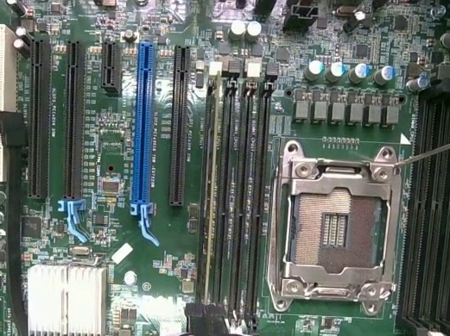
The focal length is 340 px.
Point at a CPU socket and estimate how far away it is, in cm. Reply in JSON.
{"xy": [335, 208], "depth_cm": 20.1}
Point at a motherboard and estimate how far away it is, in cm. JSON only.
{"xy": [237, 178], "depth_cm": 20.2}
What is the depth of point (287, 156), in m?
0.200
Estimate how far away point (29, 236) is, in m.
0.206
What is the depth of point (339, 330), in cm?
21.0
